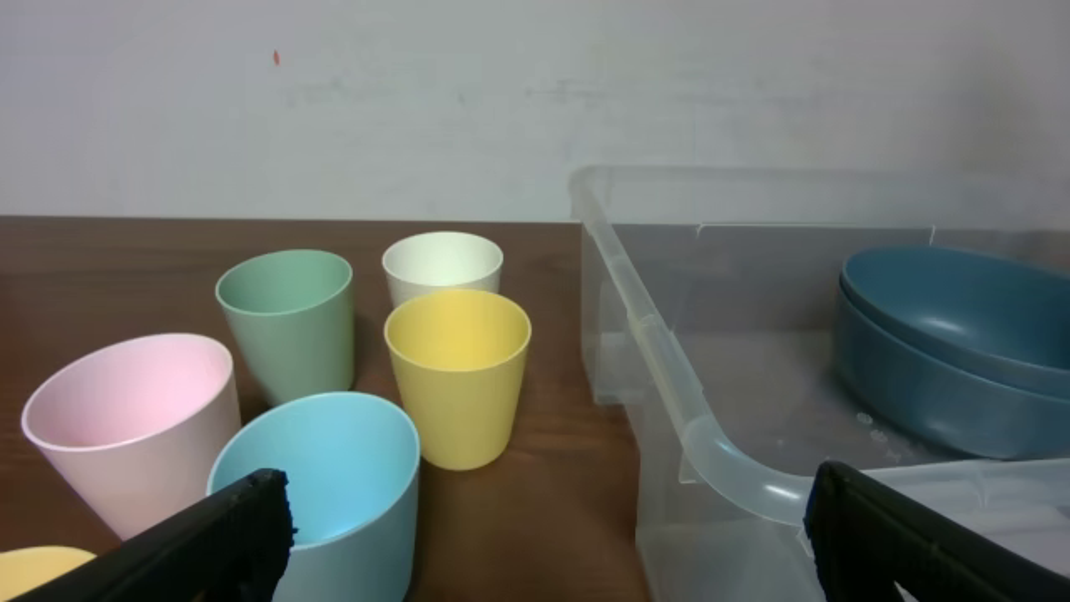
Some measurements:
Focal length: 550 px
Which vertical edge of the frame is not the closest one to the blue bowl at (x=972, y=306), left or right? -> left
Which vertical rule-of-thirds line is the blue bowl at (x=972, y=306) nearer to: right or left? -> right
